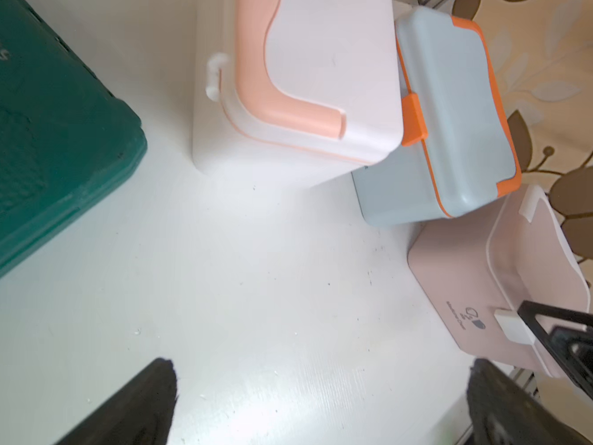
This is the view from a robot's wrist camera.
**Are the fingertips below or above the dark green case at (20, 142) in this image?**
below

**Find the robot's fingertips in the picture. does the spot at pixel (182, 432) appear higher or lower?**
lower

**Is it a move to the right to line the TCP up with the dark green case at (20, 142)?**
nope

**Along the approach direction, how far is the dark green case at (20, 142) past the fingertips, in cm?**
about 12.6 centimetres

